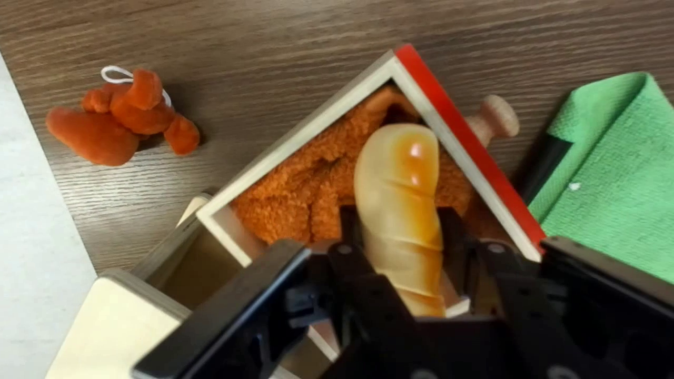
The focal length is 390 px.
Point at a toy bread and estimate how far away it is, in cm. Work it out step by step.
Position in the image: (397, 173)
Edges: (361, 223), (439, 219)
Apparent span = sqrt((439 - 361)^2 + (223 - 219)^2) = 78 px
Physical span ≈ 2.9 cm
Distance = focal length * physical span / apparent span = 390 * 2.9 / 78 = 14.5 cm
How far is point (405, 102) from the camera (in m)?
0.167
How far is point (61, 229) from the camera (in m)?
1.049
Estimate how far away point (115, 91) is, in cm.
23.0
